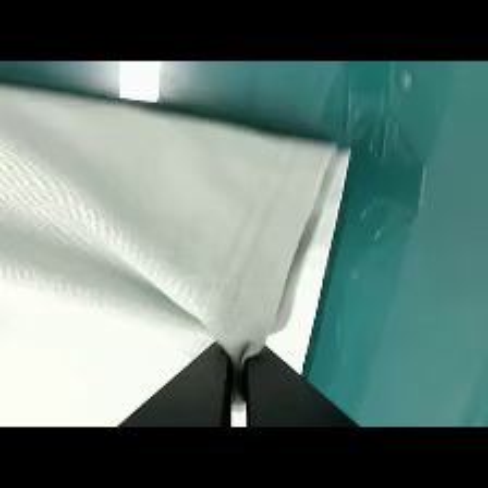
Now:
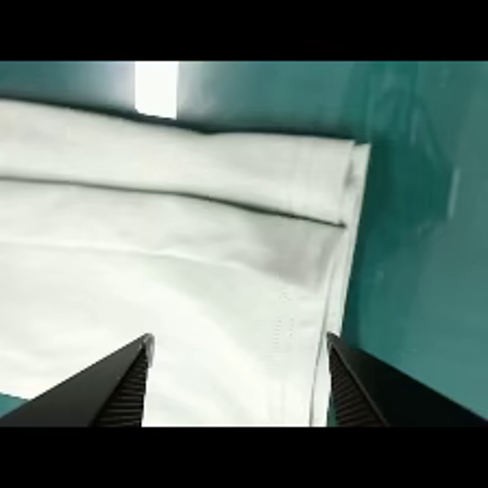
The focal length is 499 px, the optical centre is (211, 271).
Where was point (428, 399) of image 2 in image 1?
on the gripper
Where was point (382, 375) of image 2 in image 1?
on the gripper
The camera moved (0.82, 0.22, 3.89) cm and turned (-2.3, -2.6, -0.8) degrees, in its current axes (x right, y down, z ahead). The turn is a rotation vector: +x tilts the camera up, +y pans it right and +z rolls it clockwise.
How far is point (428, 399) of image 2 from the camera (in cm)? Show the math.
In image 1: it moves with the camera, so can't triangulate
Depth ≈ 11.4 cm
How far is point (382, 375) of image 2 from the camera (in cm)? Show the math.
In image 1: it moves with the camera, so can't triangulate
Depth ≈ 12.8 cm
